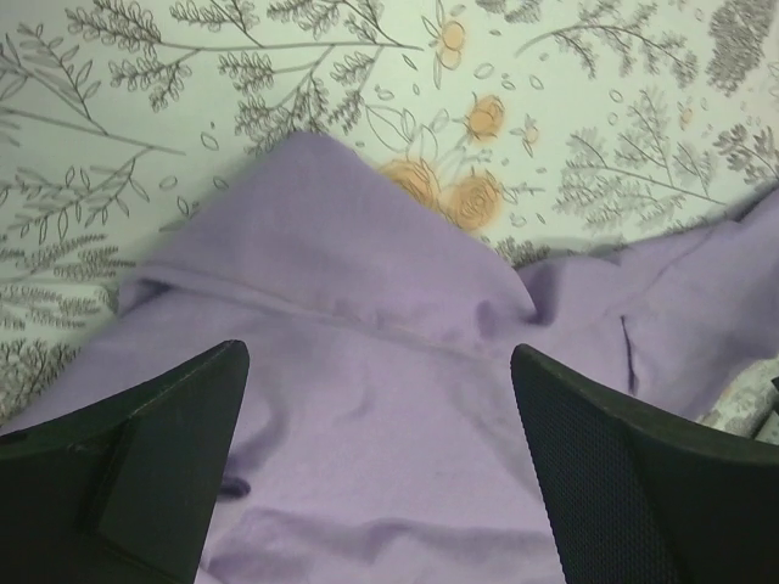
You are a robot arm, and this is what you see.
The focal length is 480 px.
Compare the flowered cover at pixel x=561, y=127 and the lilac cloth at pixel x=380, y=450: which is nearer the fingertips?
The lilac cloth.

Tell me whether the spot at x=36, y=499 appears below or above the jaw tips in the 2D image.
Below.

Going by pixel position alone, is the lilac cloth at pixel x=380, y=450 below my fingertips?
Yes.

